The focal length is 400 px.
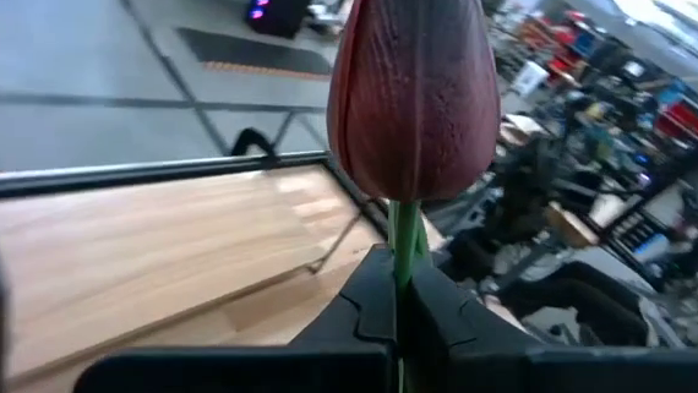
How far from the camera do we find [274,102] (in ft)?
9.38

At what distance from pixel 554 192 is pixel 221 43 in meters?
3.05

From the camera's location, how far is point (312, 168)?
34.36 inches

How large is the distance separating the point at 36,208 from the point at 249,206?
10.37 inches

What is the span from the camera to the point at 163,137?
6.730 feet

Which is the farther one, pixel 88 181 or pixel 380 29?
pixel 88 181

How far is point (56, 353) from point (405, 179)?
42.9 cm

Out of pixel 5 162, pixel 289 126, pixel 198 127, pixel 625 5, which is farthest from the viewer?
pixel 625 5

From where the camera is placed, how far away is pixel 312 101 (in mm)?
3169

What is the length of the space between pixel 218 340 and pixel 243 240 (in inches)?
5.52

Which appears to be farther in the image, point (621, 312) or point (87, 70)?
point (87, 70)

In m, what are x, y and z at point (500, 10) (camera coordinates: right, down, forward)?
(1.739, -2.138, 4.477)

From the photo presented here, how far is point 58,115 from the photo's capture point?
182.3cm

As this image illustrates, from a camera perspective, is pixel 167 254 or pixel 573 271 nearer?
pixel 167 254

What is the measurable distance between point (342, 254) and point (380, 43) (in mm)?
660

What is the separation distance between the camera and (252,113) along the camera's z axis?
2615mm

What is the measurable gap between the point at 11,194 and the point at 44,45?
7.036 feet

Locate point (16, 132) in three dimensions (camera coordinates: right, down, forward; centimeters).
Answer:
(-136.6, -26.2, 165.9)

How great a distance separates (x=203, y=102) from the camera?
242.4 cm

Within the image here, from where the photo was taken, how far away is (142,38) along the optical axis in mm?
2578

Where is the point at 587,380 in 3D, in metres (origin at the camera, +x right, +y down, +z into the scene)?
(0.022, 0.017, 0.035)

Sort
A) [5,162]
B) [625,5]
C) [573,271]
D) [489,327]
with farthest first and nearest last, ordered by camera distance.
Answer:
[625,5], [573,271], [5,162], [489,327]

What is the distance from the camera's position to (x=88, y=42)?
2.28 meters
